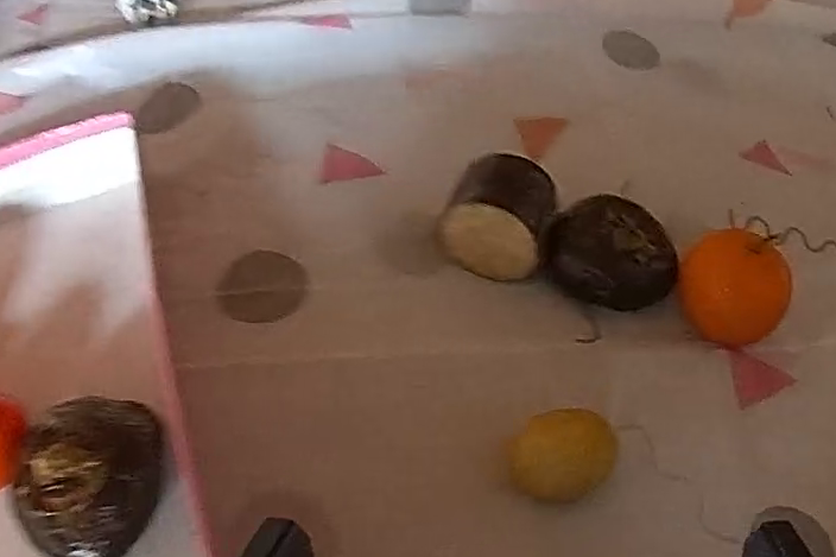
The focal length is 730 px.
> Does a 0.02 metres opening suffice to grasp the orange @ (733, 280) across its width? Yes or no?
No.
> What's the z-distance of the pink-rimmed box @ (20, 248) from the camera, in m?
0.223
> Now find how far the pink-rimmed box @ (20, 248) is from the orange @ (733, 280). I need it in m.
0.254
